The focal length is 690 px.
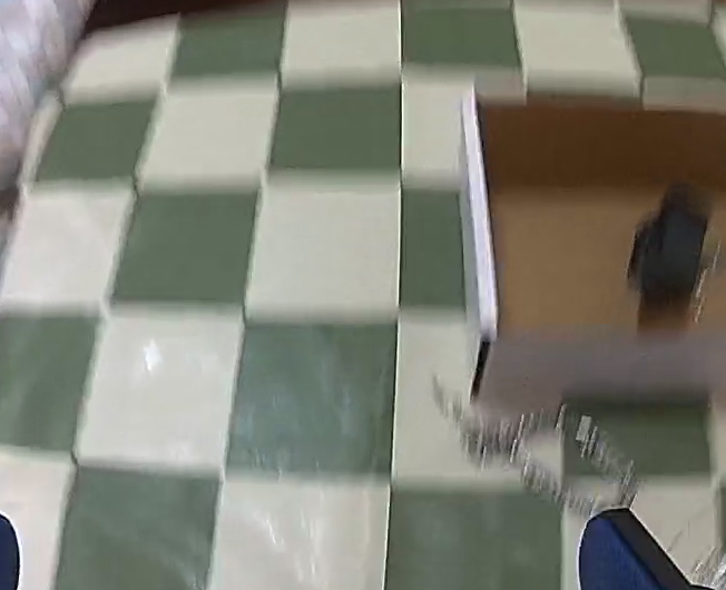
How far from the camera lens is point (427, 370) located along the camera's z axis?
0.310 metres

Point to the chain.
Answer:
[526,449]

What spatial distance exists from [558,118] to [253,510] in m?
0.224

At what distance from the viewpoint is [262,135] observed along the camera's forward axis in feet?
1.251

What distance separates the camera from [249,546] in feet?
0.903

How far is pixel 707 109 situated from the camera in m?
0.290

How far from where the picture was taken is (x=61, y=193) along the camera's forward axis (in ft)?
1.224

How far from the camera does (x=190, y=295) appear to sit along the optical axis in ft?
1.100

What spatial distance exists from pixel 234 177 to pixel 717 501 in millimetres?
297

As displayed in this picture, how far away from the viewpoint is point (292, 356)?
317 millimetres

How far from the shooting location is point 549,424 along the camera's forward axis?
0.293 m

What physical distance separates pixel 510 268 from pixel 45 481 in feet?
0.814

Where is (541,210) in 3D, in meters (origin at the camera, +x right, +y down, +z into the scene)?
(0.093, -0.043, 0.345)

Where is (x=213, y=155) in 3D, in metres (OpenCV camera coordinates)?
(-0.084, -0.080, 0.377)

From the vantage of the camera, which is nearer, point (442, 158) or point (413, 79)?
point (442, 158)

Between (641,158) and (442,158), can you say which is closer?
(641,158)

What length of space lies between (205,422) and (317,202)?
5.09 inches

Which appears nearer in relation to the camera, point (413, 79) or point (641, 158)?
point (641, 158)
